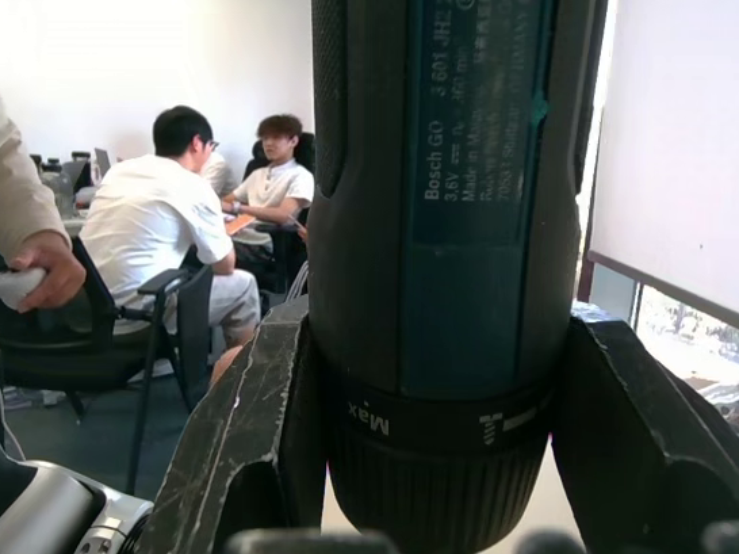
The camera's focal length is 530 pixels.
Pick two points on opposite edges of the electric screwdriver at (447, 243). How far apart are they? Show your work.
Real size ~ 3.5 cm
Edge pixels: (310, 242), (577, 244)
Size in the image = sqrt((577 - 310)**2 + (244 - 242)**2) = 267 px
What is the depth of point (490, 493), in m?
0.079
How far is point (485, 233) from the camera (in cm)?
6.3
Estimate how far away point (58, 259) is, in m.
0.776
